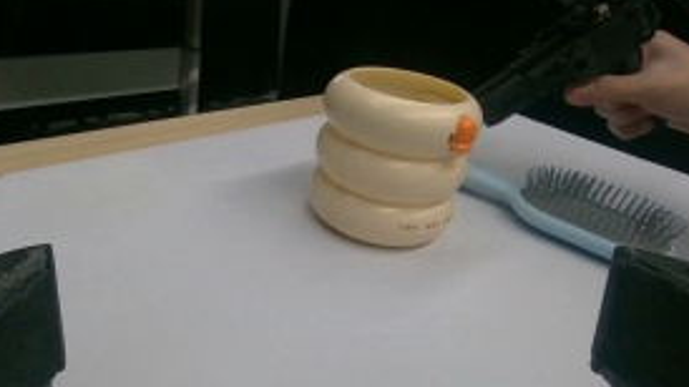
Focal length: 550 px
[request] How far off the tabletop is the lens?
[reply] The camera is 18.8 cm above the tabletop.
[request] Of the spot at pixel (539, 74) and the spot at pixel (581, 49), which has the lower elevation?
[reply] The one that's lower is the spot at pixel (539, 74).
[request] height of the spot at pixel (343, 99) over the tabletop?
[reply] The spot at pixel (343, 99) is 9.1 cm above the tabletop.
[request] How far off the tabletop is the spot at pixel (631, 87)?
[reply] Measured up from the tabletop, the spot at pixel (631, 87) is at 11.0 cm.
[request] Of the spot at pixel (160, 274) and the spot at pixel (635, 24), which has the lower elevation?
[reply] Of the spot at pixel (160, 274) and the spot at pixel (635, 24), the spot at pixel (160, 274) is lower.
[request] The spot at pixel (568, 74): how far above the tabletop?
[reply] Relative to the tabletop, the height of the spot at pixel (568, 74) is 11.0 cm.
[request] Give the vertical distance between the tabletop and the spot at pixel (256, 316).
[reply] Measured up from the tabletop, the spot at pixel (256, 316) is at 0.0 cm.
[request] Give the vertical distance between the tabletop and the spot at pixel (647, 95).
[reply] Relative to the tabletop, the height of the spot at pixel (647, 95) is 10.6 cm.
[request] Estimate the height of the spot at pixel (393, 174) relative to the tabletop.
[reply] Relative to the tabletop, the height of the spot at pixel (393, 174) is 5.7 cm.
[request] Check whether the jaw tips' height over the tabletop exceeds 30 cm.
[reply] no
